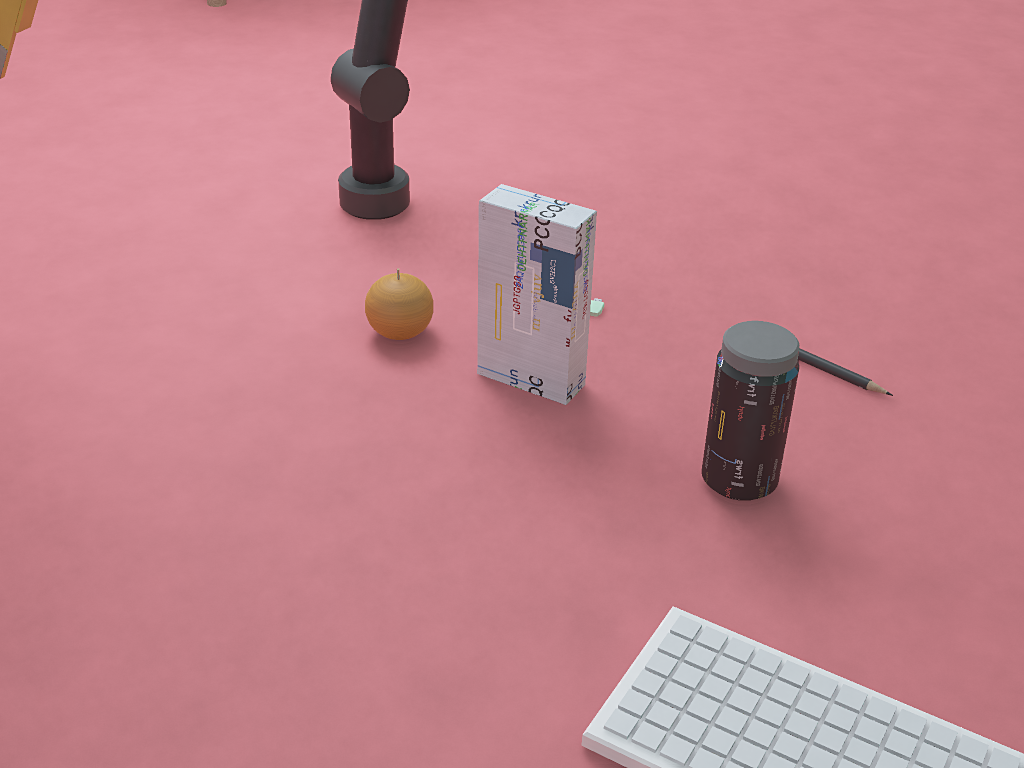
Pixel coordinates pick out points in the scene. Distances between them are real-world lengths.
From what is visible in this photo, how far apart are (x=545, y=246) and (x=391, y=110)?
356 millimetres

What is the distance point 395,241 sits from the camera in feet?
4.332

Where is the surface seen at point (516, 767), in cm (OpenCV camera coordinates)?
(0.3, 23.3, 78.8)

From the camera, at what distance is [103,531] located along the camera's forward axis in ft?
3.127

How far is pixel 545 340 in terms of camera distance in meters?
1.070

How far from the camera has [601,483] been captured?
39.83 inches

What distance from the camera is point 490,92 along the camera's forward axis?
1.642 m

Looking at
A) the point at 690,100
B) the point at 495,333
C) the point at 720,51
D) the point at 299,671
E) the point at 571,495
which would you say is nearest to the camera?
the point at 299,671

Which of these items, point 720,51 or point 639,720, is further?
point 720,51

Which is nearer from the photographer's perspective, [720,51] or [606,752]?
[606,752]

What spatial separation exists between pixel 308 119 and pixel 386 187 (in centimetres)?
27.3

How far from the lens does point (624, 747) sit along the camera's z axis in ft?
2.576

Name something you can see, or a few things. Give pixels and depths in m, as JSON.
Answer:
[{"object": "jar", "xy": [750, 410], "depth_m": 0.943}]

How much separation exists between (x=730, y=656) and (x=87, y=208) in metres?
0.863

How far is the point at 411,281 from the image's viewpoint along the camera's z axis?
114.8 centimetres

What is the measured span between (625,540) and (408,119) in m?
0.778

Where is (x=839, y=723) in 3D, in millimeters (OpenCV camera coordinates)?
(202, 209, 800)

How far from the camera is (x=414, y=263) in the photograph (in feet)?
4.215
